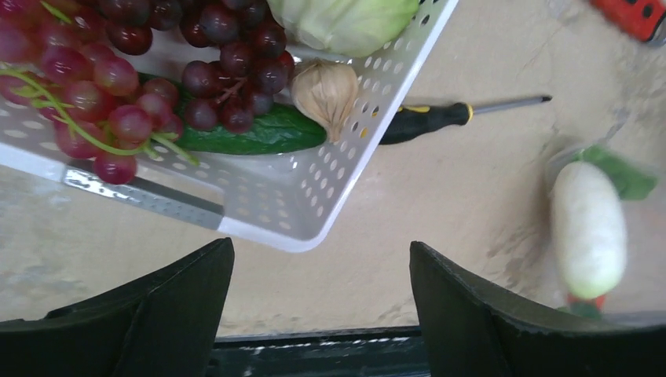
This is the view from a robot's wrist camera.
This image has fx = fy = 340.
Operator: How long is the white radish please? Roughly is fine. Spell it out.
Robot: one hundred twenty-six millimetres
